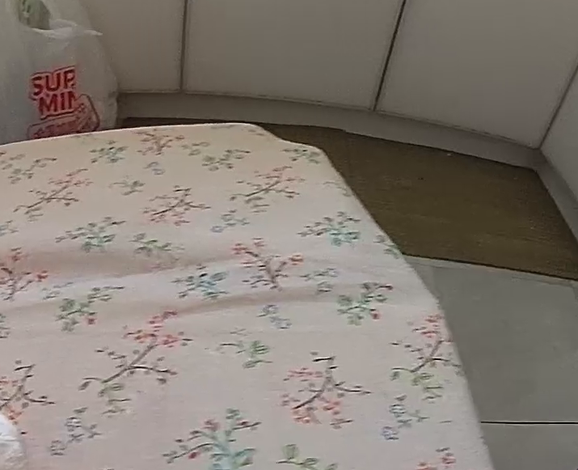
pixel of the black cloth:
Not visible.
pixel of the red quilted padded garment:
Not in frame.
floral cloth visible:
Yes.
